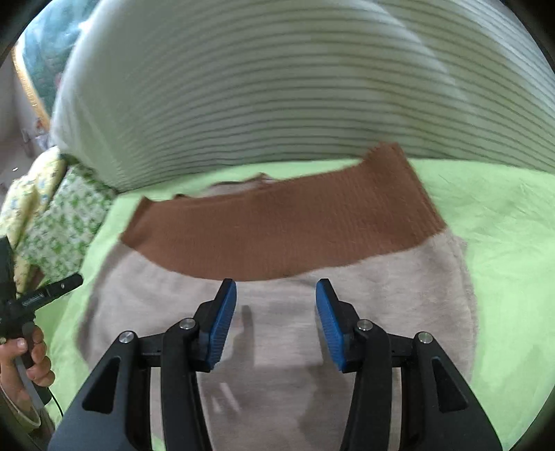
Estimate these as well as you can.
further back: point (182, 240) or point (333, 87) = point (182, 240)
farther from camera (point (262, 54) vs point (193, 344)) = point (262, 54)
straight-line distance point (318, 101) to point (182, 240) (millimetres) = 190
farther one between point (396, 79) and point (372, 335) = point (396, 79)
